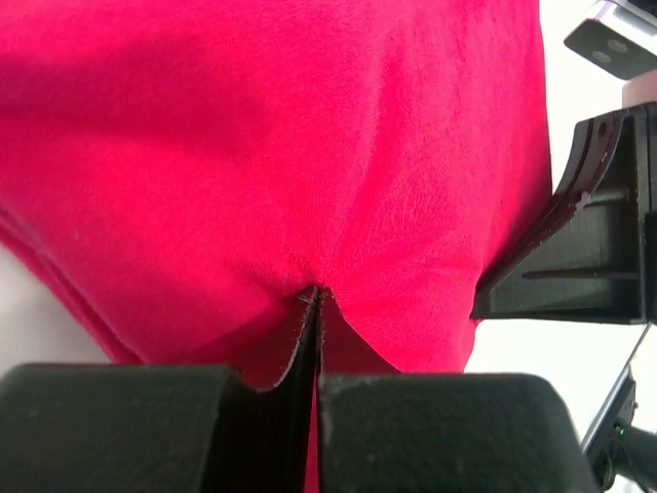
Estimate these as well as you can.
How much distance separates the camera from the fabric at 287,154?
132 mm
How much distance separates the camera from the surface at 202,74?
118 mm
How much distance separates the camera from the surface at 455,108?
172 mm
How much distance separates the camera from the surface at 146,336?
118 mm
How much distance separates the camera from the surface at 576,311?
201 mm
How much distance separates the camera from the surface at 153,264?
116 mm
